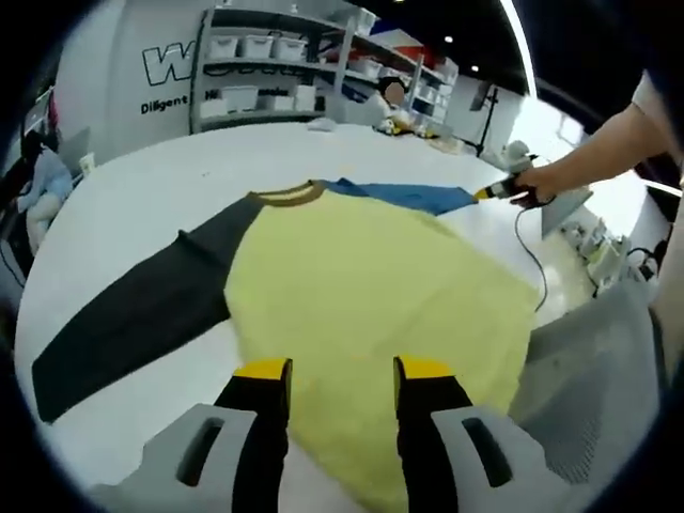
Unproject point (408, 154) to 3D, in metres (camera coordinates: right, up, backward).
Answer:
(0.245, 0.401, -0.814)

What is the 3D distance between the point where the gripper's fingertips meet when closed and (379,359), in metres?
0.068

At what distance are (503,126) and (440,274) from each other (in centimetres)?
582.7

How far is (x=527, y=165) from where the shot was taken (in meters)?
0.349

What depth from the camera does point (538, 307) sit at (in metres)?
0.255

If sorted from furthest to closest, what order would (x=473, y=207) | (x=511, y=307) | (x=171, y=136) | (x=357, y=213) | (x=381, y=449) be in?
1. (x=171, y=136)
2. (x=473, y=207)
3. (x=357, y=213)
4. (x=511, y=307)
5. (x=381, y=449)

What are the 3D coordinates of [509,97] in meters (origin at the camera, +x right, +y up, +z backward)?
(3.855, 3.750, -3.328)

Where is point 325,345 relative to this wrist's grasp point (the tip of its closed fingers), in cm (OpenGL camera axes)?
(-1.5, -2.3, -5.1)

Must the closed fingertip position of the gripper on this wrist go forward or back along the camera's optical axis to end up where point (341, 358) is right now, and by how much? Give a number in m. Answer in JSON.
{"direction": "forward", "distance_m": 0.045}

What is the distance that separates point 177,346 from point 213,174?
0.375m

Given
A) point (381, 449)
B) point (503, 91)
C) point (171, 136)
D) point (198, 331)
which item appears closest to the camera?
point (381, 449)

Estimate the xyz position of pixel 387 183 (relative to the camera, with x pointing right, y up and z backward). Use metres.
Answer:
(0.091, 0.163, -0.488)

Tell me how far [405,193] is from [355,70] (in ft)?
9.567

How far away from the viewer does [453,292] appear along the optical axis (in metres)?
0.251

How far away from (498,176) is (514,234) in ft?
3.015

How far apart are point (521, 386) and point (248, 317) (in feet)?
0.936

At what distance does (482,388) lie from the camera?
0.514 feet

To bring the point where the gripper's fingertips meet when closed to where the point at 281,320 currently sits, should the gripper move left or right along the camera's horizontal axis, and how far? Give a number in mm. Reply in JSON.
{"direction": "left", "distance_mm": 54}

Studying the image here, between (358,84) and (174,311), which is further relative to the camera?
(358,84)

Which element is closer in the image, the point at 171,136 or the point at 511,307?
the point at 511,307

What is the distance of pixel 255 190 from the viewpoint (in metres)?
0.358

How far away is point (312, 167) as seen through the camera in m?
0.488

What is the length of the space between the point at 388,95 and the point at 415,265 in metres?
1.946

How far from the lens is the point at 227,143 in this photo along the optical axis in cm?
58.7

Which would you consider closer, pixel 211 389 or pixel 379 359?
pixel 211 389

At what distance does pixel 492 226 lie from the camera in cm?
44.3

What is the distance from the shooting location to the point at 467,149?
163.4 centimetres
